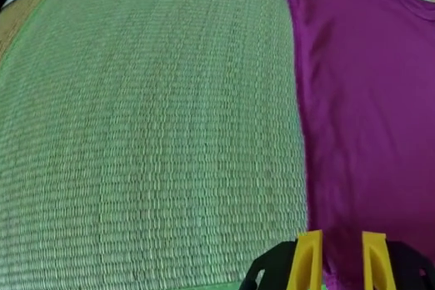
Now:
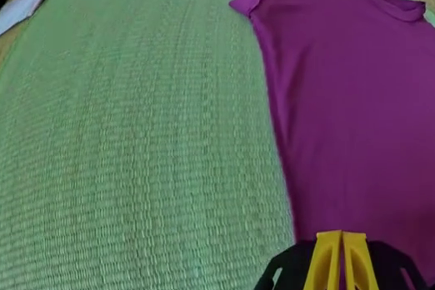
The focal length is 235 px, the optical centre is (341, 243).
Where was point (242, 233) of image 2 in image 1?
[253, 189]
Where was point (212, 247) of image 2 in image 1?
[220, 198]
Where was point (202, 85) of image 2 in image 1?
[229, 48]
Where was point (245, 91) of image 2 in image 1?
[270, 59]
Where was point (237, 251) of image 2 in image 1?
[245, 205]
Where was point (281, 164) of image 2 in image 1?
[298, 130]
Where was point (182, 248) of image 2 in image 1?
[187, 196]
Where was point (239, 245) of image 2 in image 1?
[248, 200]
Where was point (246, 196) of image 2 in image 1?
[260, 154]
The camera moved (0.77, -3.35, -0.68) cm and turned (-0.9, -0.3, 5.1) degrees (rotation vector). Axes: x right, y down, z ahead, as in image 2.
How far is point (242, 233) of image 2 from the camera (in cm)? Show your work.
Same point in image 1: (253, 189)
Lens distortion: too large to triangulate
Estimated depth ≈ 19.7 cm
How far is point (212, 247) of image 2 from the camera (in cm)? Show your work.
Same point in image 1: (220, 198)
Lens distortion: too large to triangulate
Estimated depth ≈ 18.2 cm
